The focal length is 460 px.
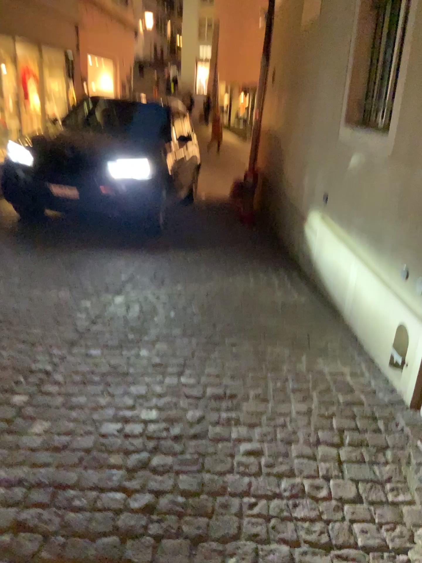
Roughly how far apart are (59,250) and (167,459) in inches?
140

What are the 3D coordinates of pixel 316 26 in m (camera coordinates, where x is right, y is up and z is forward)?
(1.04, 2.43, 4.54)

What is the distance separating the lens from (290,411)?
224cm

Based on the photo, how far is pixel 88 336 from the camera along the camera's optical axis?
3.06 m

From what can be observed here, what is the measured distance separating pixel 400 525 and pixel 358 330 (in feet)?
5.18

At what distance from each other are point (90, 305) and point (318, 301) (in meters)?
1.82

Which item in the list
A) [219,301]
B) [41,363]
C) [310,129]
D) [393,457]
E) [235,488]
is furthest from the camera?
[310,129]

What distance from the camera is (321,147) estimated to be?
4.32 meters

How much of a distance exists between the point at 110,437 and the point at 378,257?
180cm

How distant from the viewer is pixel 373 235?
2.84 m

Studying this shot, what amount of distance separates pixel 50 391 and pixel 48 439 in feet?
1.38

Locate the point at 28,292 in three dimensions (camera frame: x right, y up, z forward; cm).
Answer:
(-147, -14, 375)

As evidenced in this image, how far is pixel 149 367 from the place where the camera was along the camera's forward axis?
8.79 ft

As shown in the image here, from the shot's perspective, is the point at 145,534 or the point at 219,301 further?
the point at 219,301

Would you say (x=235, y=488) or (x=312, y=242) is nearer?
(x=235, y=488)

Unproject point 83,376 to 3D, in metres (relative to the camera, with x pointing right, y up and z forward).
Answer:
(-0.70, -0.56, 2.58)

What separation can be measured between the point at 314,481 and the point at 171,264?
10.6 feet

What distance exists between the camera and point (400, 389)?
2.36 m

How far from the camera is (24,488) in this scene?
1758 millimetres

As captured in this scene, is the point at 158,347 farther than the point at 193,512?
Yes

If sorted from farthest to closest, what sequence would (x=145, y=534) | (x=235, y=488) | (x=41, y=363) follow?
1. (x=41, y=363)
2. (x=235, y=488)
3. (x=145, y=534)

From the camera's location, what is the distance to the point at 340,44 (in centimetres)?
393

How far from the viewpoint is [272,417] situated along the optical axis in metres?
2.19
